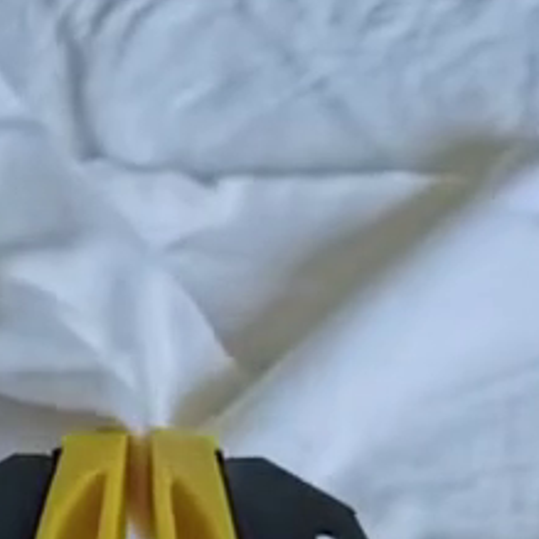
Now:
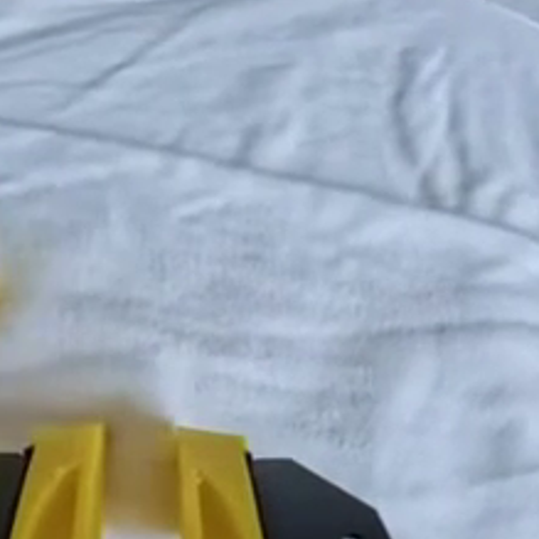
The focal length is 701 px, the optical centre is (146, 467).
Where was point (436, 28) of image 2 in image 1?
out of view
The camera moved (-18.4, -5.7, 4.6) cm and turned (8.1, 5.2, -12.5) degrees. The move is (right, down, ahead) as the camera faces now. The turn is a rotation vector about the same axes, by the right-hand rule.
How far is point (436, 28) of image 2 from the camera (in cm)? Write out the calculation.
Same point in image 1: out of view, so can't triangulate
Depth by eye ≈ 42.1 cm
